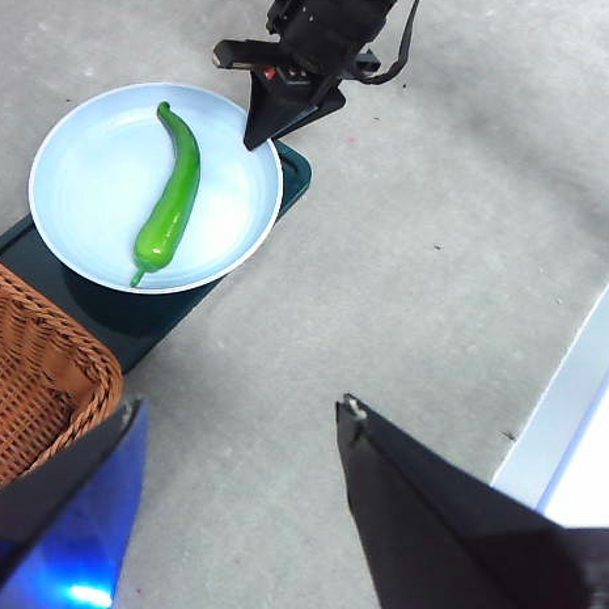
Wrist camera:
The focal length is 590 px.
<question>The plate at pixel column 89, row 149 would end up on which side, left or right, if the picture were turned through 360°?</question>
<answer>left</answer>
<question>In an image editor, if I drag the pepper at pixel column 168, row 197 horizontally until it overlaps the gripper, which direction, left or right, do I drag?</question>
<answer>right</answer>
